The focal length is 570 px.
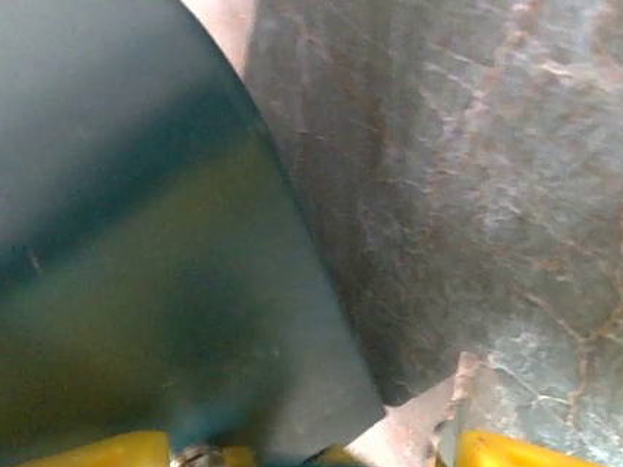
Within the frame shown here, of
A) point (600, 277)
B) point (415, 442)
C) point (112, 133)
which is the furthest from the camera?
point (415, 442)

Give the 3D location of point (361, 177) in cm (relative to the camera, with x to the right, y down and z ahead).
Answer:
(1.2, -1.3, 14.0)

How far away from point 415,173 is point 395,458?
0.133 metres

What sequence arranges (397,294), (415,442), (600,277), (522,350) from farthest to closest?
1. (415,442)
2. (397,294)
3. (522,350)
4. (600,277)

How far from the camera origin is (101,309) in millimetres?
76

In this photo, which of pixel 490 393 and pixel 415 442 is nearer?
pixel 490 393

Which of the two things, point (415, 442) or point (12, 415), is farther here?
point (415, 442)

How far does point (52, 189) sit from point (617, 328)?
8.5 cm

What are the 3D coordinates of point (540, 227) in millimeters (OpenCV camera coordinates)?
(38, -1, 95)

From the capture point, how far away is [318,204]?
0.168 meters

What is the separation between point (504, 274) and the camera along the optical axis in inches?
4.27

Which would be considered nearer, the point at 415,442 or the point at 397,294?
the point at 397,294

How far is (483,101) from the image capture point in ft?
0.307

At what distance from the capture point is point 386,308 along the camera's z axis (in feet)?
0.528

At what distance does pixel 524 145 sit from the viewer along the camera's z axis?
90 mm

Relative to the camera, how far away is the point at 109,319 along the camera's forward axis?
78mm

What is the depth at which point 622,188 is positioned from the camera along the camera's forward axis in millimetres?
78

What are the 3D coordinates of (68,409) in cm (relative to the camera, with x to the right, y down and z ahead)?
(-3.5, 2.5, 8.2)

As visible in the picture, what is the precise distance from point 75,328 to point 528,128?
0.235 ft

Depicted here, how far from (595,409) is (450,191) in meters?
0.048

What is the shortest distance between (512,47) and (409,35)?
0.076 feet

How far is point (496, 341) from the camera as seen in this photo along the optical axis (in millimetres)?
121
